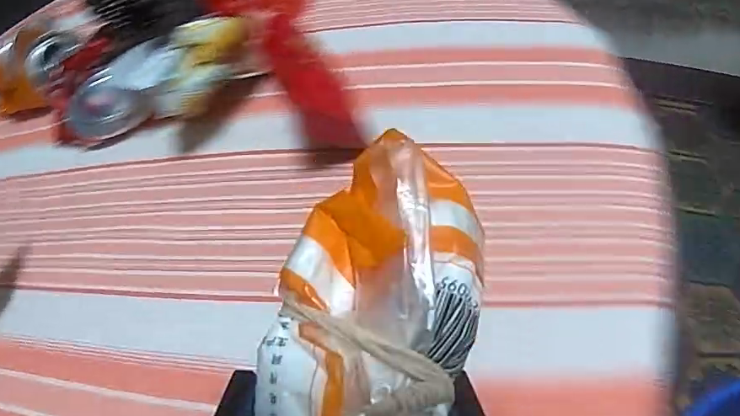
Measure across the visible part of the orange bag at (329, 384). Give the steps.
Actual size: about 4.3 cm
Edges: (258, 381), (451, 390)
Apparent size = sqrt((451 - 258)^2 + (390 - 381)^2) = 193 px
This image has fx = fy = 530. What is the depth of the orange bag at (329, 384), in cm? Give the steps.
Distance = focal length * actual size / apparent size = 530 * 4.3 / 193 = 11.8 cm
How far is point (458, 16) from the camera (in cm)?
30.0
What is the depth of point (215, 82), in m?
0.24
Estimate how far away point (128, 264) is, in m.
0.23
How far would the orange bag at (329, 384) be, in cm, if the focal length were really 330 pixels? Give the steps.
Distance = focal length * actual size / apparent size = 330 * 4.3 / 193 = 7.4 cm
